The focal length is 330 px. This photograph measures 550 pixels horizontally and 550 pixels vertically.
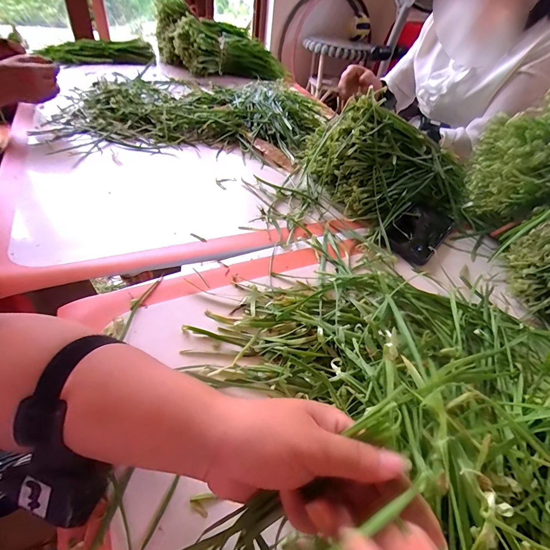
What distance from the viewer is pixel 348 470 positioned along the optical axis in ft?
0.628

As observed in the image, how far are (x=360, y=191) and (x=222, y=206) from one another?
0.256 metres

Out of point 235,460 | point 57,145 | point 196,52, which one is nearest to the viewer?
point 235,460

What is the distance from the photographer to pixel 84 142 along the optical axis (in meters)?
0.704

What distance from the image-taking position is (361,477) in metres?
0.193

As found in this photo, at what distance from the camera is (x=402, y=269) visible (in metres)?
0.481

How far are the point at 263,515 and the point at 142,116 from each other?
82.5cm

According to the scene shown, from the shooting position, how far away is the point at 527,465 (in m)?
0.258

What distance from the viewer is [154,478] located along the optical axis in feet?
0.876

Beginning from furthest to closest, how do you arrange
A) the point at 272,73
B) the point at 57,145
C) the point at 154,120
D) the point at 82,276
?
the point at 272,73
the point at 154,120
the point at 57,145
the point at 82,276

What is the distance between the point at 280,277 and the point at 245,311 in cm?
7.8

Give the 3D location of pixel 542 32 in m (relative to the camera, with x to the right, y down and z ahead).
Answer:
(0.557, -0.506, 0.688)

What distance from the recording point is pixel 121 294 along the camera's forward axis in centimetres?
39.6

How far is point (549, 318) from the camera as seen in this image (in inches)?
17.10

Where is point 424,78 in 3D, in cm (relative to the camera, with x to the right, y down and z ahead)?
(39.6, -51.9, 87.5)

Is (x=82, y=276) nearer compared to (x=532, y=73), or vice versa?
(x=82, y=276)

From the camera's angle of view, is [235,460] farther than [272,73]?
No

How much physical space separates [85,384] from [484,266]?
0.545 m

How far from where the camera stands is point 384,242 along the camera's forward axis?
508 mm

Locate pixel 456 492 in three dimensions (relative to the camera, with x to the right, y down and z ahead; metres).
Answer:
(0.125, 0.150, 0.227)

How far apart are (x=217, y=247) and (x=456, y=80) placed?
2.477 feet

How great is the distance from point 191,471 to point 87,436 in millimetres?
78

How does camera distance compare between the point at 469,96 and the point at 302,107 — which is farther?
the point at 302,107
